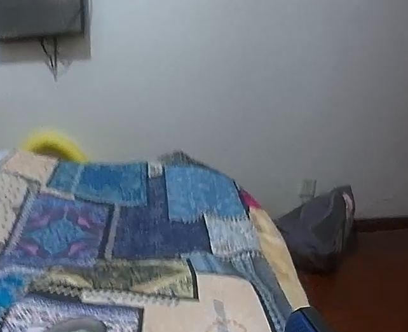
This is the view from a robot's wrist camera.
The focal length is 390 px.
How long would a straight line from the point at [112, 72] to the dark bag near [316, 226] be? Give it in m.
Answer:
1.1
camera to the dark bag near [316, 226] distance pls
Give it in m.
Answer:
1.6
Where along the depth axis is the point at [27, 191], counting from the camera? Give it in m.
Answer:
0.8
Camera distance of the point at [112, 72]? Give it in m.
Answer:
1.6
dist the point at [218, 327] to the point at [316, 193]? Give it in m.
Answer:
1.6
